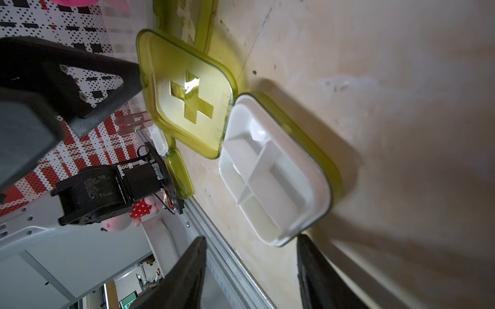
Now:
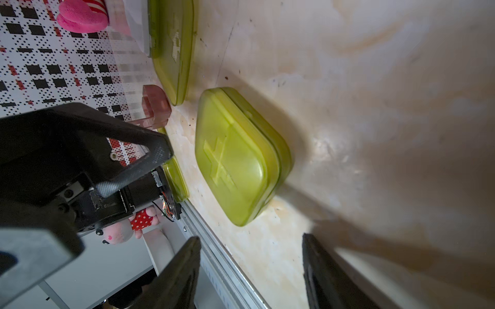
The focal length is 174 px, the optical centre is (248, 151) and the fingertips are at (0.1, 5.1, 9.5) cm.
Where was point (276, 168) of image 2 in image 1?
[328, 200]
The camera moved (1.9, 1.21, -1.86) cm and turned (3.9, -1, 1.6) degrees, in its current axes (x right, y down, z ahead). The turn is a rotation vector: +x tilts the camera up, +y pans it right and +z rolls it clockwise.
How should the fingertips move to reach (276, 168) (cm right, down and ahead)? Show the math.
In image 1: (328, 200)
Lens distortion: small
With the camera's turn undone = (328, 200) rotated by (-3.9, 1, -1.6) degrees = (335, 211)
Disparity in x = 335 - 276 = 59 px
Pixels from centre = 335 - 248 = 87 px
Depth = (focal length * move right - pixels from centre * move ahead) / disparity = (174 * 1.9 - 87 * (-1.86)) / 59 = (330.6 - (-161.82)) / 59 = 492.42 / 59 = 8.3 cm
Right of the camera = (x - centre x) * depth / focal length = (276 - 248) * 8.3 / 174 = 1.3 cm
Down from the camera = (y - centre y) * depth / focal length = (168 - 151) * 8.3 / 174 = 0.8 cm
Offset = (right, down, depth) - fingertips = (1.3, 0.8, 8.3) - (0.1, 5.1, 9.5) = (1.2, -4.3, -1.2) cm
Between the fingers? no
